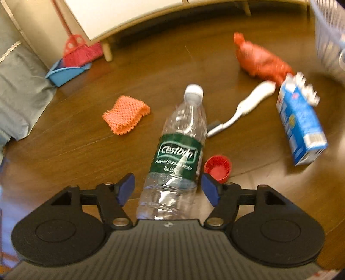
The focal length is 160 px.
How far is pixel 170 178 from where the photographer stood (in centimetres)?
17.7

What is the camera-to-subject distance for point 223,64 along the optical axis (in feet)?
1.137

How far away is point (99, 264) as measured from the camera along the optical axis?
36mm

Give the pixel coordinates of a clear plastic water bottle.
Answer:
(179,148)

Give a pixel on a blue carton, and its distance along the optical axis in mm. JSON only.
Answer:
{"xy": [300, 124], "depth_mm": 160}

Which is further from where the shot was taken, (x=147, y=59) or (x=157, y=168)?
(x=147, y=59)

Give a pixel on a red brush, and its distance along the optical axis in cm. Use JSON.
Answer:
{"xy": [73, 62], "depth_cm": 65.1}

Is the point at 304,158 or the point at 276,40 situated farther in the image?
the point at 276,40

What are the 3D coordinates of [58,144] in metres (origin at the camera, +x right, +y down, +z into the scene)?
(-0.317, 0.017, 0.386)

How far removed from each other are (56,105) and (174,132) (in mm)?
603

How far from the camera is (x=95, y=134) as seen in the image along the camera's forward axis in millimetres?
347

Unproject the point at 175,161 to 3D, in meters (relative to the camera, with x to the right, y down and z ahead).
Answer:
(0.007, 0.026, 0.185)

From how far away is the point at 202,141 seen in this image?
0.209 metres

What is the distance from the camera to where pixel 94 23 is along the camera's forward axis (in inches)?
16.30

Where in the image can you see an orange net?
[126, 113]

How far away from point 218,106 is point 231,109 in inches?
0.96

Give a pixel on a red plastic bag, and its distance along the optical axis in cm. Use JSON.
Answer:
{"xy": [261, 60], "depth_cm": 25.0}

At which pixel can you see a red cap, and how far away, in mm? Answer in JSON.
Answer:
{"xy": [217, 167], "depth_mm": 213}

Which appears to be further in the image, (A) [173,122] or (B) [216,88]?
(B) [216,88]

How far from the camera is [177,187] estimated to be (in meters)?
0.172

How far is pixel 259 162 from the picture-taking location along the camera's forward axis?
0.208m

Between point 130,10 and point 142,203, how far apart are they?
56.9 cm

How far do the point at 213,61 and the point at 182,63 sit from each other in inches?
3.37
